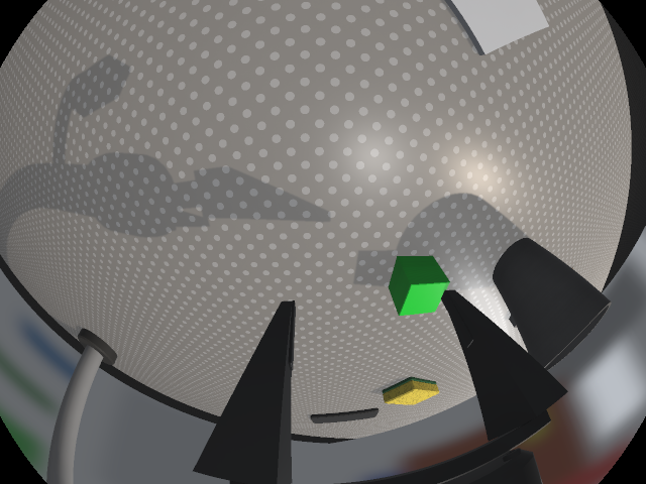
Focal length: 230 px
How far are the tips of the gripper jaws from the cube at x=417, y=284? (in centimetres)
5.0 centimetres
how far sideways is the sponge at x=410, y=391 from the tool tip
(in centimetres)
right 10.9 centimetres
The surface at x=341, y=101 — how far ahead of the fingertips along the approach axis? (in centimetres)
5.6 centimetres
